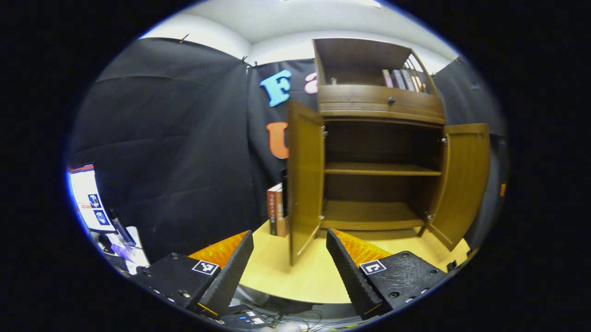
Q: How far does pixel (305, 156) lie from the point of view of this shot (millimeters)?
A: About 362 mm.
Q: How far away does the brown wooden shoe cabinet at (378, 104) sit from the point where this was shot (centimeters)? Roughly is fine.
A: About 41 cm.
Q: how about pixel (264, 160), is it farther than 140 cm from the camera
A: No.
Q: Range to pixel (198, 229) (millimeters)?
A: About 678 mm.
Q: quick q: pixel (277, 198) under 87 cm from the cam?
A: Yes.
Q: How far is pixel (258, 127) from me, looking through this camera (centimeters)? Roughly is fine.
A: About 101 cm.
